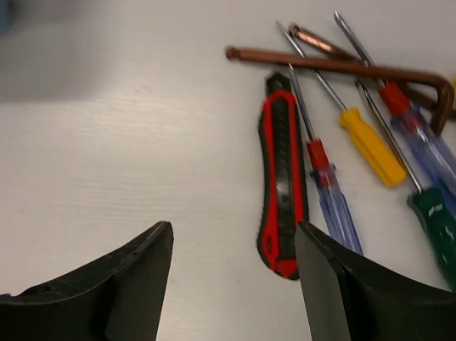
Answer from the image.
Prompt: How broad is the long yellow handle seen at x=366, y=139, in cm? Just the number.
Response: 1.7

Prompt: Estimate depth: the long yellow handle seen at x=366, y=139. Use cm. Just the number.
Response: 25.2

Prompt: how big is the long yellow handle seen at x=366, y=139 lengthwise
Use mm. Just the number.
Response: 67

